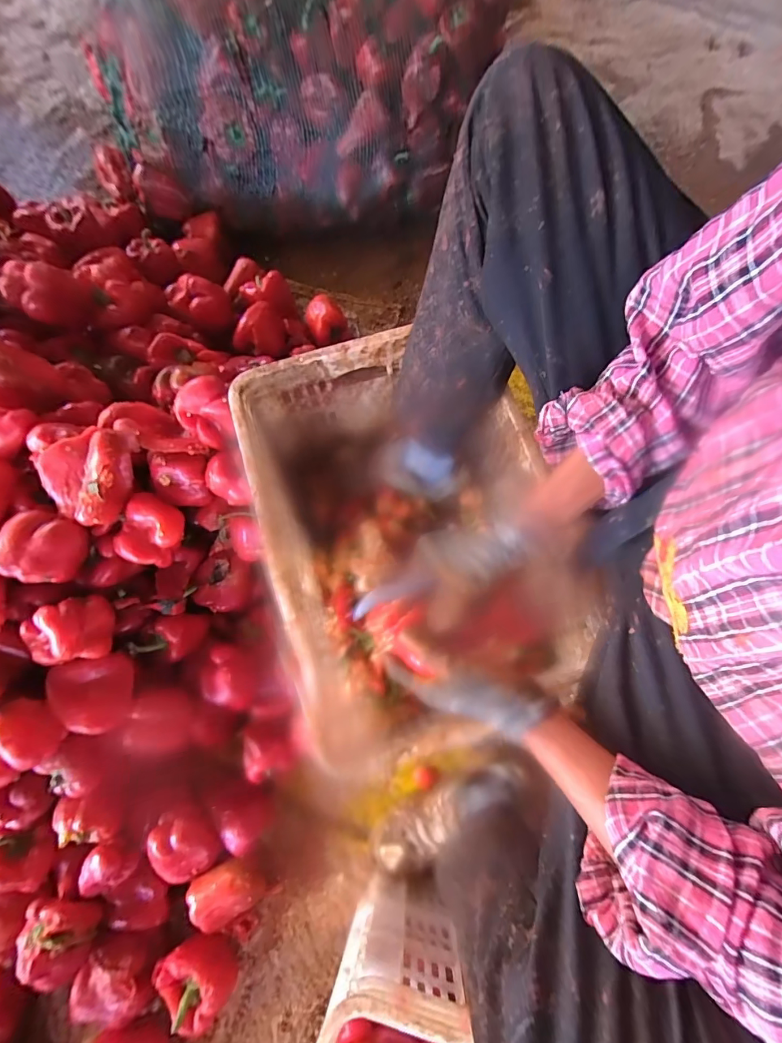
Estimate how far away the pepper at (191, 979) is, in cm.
55.8
